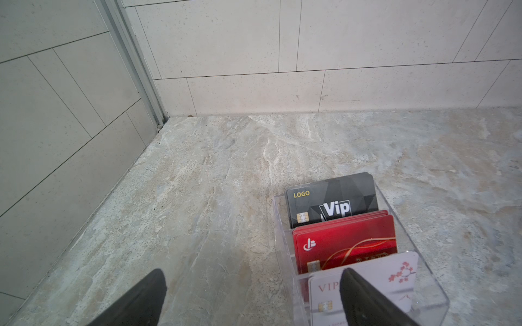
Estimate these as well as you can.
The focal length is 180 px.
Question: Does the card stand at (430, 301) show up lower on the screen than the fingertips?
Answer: Yes.

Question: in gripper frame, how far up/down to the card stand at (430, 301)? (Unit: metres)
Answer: Move 0.083 m down.

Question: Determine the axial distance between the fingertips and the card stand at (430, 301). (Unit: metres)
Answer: Looks like 0.035 m.

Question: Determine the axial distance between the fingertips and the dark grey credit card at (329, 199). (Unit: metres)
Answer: Looks like 0.082 m.

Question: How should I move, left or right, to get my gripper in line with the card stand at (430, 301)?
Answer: Confirmed: right.

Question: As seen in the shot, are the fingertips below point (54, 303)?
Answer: No.

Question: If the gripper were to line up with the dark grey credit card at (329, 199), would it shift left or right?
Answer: The dark grey credit card at (329, 199)? right.

